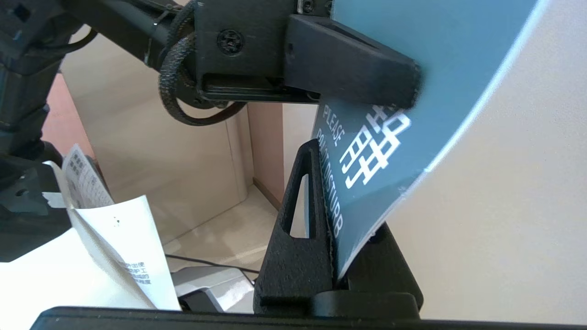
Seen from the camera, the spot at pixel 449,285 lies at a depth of 54.5 cm.
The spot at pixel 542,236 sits 36.8 cm from the camera.
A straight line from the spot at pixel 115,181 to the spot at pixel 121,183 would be 1.8 cm long.
